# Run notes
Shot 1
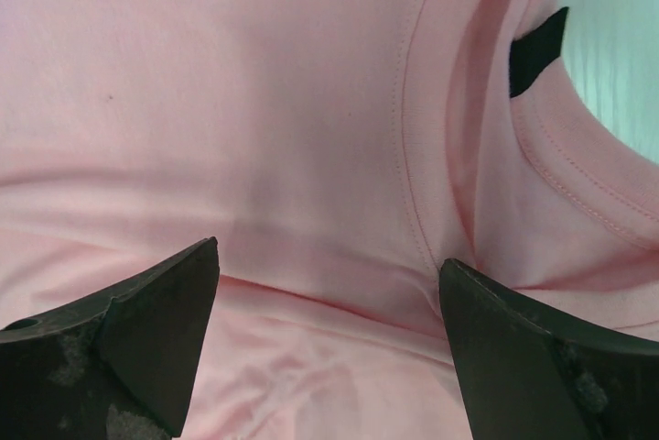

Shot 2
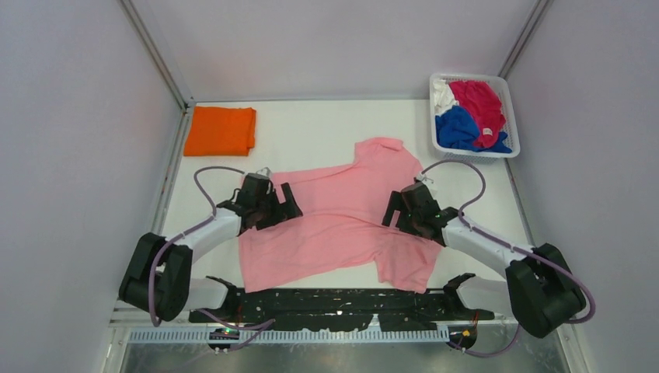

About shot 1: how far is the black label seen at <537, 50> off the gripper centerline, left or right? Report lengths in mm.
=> 65 mm right
